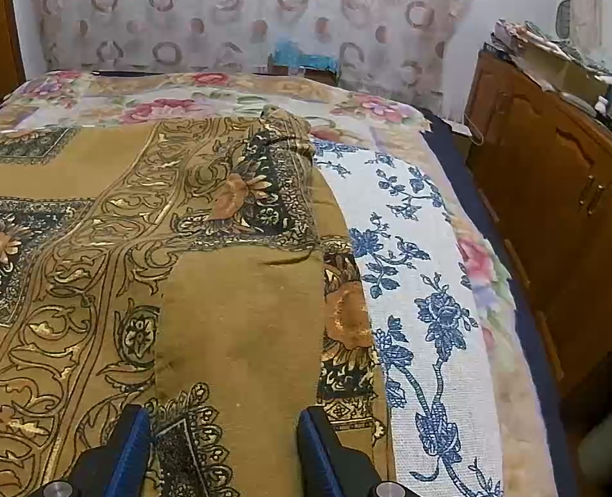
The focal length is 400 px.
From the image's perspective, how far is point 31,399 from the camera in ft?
0.360

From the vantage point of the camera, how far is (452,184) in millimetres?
935

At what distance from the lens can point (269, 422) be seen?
4.26 inches

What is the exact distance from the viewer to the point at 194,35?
1769mm

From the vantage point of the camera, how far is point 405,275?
0.190 m

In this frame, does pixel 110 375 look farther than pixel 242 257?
No

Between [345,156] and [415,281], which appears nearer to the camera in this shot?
[415,281]

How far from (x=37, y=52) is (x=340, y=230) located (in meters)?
2.445

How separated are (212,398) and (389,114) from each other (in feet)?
4.065

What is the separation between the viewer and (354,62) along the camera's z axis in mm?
1818

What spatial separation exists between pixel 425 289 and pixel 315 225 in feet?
0.197

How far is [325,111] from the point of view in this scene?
3.782 ft

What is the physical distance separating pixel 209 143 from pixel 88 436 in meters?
0.185

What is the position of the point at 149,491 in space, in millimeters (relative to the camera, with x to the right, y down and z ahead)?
(-41, 67, 90)

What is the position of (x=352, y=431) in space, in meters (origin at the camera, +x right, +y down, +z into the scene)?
(0.016, 0.056, 0.116)

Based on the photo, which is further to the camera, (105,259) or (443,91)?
(443,91)

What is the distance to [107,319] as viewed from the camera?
14.0cm

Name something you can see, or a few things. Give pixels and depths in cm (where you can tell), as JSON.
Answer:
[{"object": "blue-flowered sheet", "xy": [419, 315], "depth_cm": 17.1}, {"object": "wooden cabinet", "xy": [580, 238]}]
